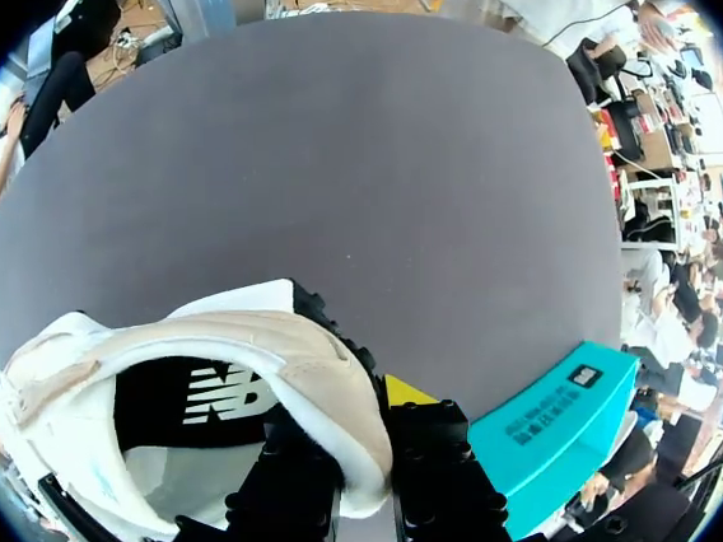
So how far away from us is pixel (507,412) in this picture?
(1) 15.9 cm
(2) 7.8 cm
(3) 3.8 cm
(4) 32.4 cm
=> (4)
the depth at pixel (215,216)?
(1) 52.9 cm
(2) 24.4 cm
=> (2)
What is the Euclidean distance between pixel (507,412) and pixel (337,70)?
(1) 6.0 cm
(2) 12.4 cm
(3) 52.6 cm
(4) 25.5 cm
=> (3)
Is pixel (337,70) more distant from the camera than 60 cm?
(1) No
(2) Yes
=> (1)
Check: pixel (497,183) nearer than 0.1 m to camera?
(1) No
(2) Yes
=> (1)
